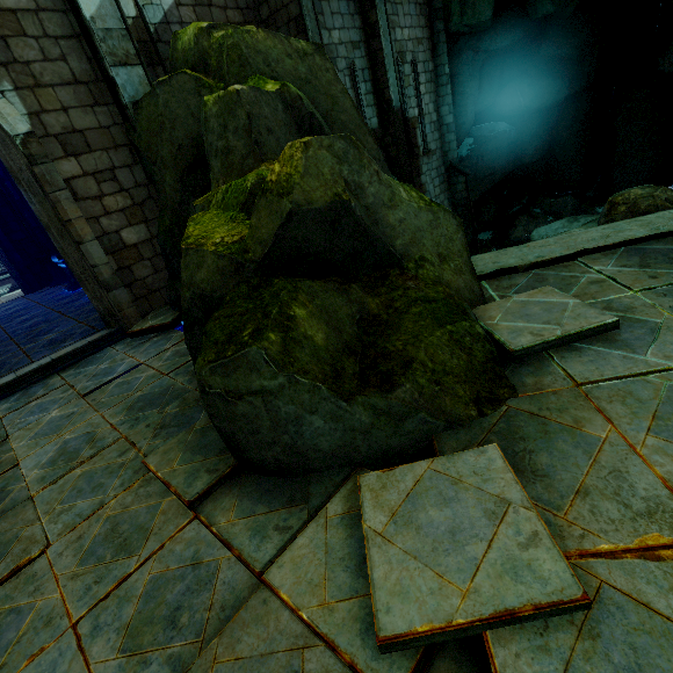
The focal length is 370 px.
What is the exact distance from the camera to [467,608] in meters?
1.73

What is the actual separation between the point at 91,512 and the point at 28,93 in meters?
6.69

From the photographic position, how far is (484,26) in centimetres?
1387

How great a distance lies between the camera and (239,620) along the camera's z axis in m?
2.14

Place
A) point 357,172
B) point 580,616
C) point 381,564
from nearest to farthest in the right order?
point 580,616 < point 381,564 < point 357,172

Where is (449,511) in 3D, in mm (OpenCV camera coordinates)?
(680, 1050, 2187)

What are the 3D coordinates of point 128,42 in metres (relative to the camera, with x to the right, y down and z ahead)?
(-3.63, -5.13, 6.71)

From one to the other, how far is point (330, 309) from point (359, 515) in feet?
5.55

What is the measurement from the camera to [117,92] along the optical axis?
667cm

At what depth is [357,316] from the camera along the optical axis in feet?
11.5

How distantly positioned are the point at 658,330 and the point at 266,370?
344 centimetres

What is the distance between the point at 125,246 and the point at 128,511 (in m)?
5.77

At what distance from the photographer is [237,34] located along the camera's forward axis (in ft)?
20.3

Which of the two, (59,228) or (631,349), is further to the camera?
(59,228)

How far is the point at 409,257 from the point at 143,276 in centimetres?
593

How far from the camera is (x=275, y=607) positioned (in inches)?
84.4

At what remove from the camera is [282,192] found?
11.6 feet

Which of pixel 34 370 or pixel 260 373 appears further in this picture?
pixel 34 370

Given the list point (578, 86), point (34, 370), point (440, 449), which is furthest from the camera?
point (578, 86)

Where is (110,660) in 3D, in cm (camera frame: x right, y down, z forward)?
(-133, 191, 217)

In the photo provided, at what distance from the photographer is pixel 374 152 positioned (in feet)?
23.3

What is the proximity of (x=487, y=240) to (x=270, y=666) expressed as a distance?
2429cm

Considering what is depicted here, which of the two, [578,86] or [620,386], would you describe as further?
[578,86]
